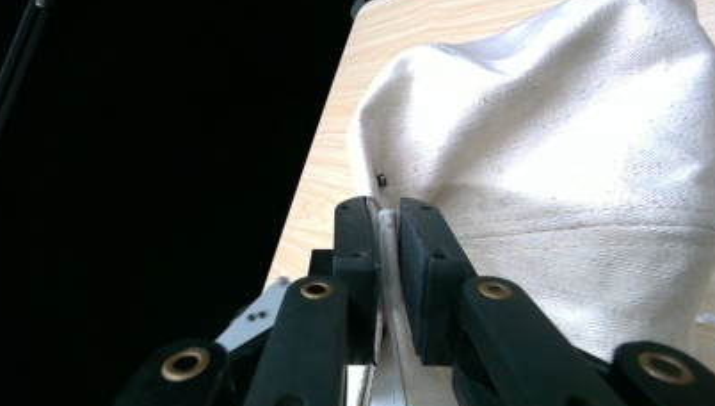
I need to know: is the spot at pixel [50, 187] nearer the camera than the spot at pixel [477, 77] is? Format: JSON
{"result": false}

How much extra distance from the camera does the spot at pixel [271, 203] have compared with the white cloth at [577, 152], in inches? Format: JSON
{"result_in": 43.5}

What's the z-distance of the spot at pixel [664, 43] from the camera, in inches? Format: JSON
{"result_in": 5.8}

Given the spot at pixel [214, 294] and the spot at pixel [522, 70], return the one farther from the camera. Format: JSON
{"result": "spot at pixel [214, 294]"}

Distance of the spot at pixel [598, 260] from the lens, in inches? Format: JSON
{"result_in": 5.9}

